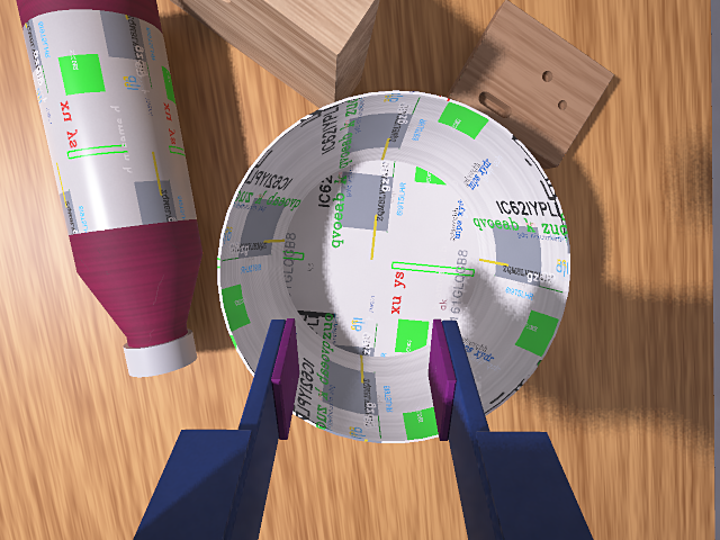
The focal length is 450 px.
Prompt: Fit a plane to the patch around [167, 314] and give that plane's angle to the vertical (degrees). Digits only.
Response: 44

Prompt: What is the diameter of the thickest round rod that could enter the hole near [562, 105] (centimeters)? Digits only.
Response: 0.5

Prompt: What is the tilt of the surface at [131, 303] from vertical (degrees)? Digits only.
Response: 68

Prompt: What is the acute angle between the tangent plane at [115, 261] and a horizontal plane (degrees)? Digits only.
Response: 1

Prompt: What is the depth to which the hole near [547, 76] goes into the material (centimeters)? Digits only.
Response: 0.5

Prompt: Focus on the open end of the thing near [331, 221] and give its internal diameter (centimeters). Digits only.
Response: 14.1

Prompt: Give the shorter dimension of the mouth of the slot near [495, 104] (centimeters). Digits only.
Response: 0.6

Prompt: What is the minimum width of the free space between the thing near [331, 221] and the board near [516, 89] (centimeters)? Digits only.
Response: 2.7

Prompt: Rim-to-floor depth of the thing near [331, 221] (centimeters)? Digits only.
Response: 5.5

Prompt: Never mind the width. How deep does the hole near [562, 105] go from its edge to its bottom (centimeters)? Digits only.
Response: 0.3

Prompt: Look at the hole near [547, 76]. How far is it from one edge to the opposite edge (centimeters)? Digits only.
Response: 0.5

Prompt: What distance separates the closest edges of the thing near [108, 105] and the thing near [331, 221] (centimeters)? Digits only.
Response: 2.3

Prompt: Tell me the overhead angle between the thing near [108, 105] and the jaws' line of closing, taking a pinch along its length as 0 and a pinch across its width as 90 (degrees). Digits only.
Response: 82

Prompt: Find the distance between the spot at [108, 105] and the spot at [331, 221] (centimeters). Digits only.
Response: 10.7

